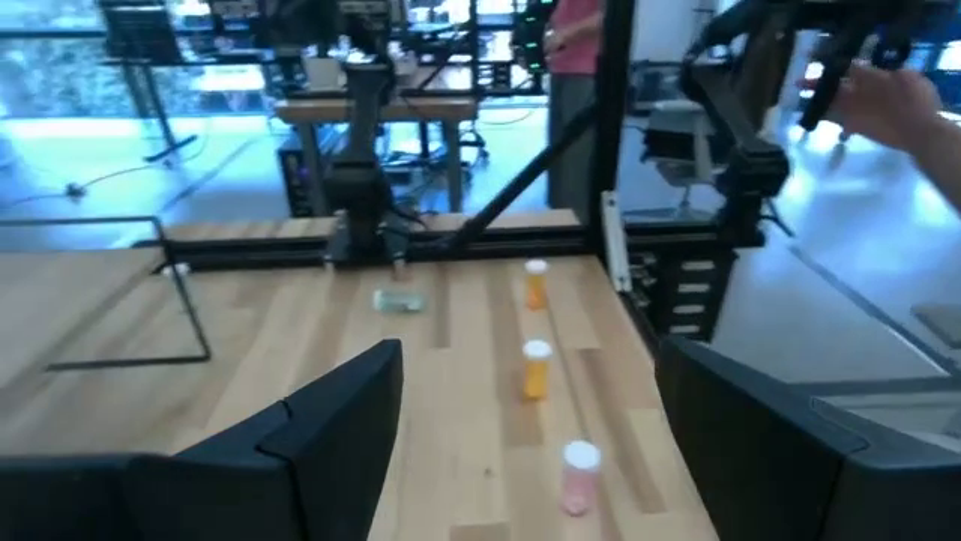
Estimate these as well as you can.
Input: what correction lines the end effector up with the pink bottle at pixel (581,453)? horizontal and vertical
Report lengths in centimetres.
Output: 6.3 centimetres right; 20.1 centimetres down
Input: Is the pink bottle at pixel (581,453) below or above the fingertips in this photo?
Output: below
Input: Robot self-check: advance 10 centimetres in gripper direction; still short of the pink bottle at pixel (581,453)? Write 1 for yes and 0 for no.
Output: 1
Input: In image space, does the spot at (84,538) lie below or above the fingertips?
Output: below
